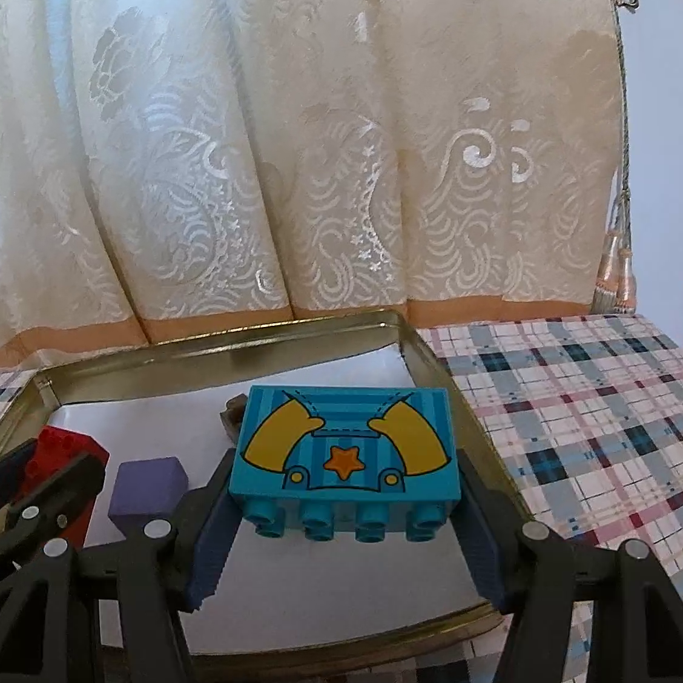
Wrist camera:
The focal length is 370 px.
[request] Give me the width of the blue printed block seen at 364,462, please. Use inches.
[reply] About 1.7 in, judging by the image.
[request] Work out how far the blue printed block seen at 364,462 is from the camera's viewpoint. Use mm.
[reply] Maybe 97 mm.
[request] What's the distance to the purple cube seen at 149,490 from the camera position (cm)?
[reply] Approximately 16.4 cm.
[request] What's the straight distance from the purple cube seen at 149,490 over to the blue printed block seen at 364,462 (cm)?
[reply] My estimate is 13.1 cm.
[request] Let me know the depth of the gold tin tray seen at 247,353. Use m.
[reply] Depth: 0.256 m.
